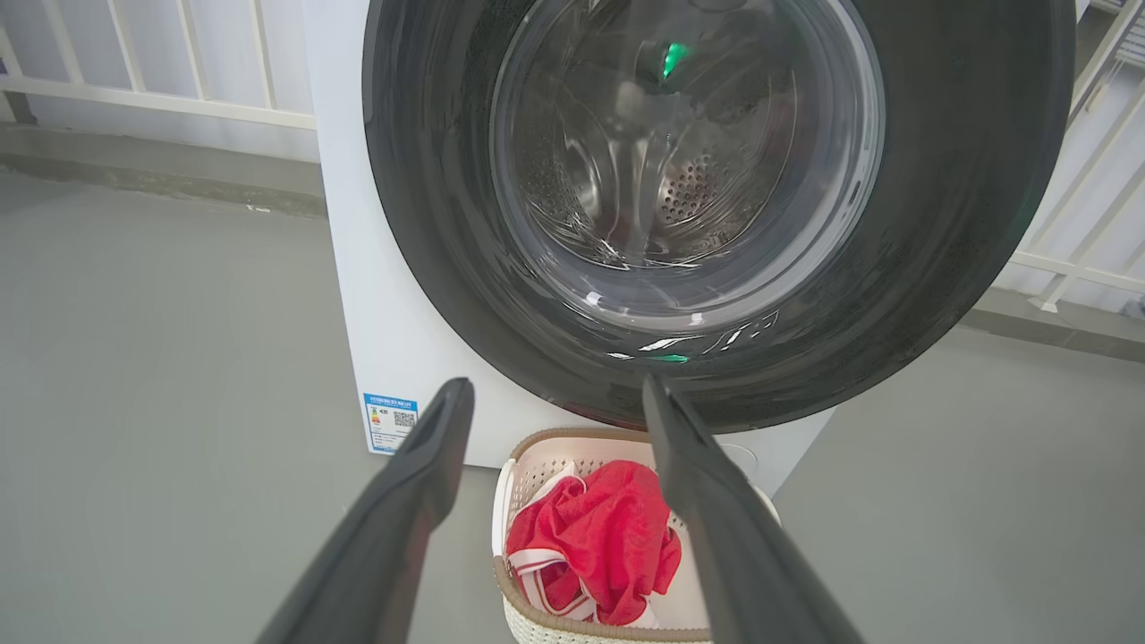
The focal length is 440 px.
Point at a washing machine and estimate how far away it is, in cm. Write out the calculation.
Position in the image: (701, 190)
Edges: (334, 246), (1014, 246)
Size in the image = 1014 − 334 = 680 px
Real size ≈ 60.7 cm
Depth = focal length × real size ÷ size in the image = 440 × 60.7 ÷ 680 = 39.3 cm
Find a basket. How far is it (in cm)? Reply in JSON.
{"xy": [550, 448], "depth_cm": 54.7}
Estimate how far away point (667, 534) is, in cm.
45.4
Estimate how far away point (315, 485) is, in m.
0.562
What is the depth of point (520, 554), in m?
0.463
